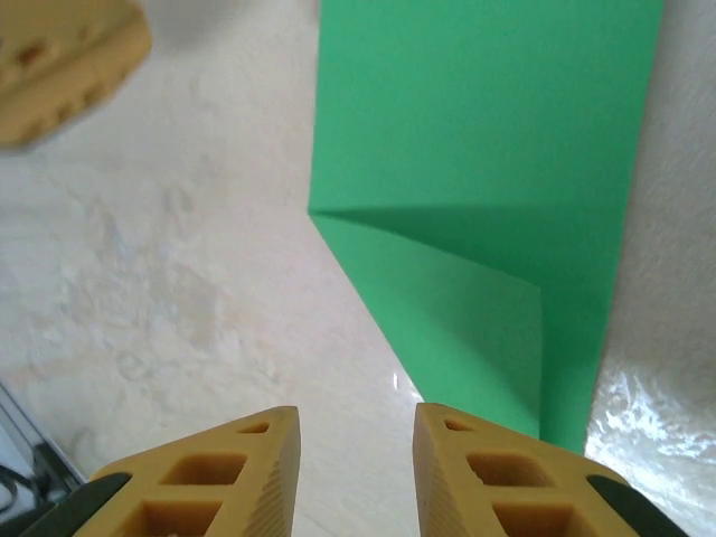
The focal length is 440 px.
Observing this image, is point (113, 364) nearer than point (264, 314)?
No

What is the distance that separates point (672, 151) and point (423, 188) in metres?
0.064

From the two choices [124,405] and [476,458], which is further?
[124,405]

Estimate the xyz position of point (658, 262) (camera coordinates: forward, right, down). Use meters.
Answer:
(0.102, 0.071, -0.001)

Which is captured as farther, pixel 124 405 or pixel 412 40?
pixel 124 405

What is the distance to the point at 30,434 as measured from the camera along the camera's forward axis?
0.450 meters

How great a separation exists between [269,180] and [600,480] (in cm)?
15.5

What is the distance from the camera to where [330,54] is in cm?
15.6

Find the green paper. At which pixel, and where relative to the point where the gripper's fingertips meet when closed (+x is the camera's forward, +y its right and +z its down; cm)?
(492, 168), offset (2.9, 3.8, -6.1)

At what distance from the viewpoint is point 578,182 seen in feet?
0.359

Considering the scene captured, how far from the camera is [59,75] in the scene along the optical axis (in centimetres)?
13.4

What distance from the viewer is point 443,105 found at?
130 millimetres

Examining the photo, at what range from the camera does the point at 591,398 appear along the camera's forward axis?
114 mm

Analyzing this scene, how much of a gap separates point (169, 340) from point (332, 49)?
0.595 feet

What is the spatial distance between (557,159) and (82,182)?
31.2cm

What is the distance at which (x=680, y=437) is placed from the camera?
0.338 feet

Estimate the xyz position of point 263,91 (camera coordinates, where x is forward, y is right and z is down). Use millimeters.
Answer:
(180, -38, -71)

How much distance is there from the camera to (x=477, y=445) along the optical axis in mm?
72
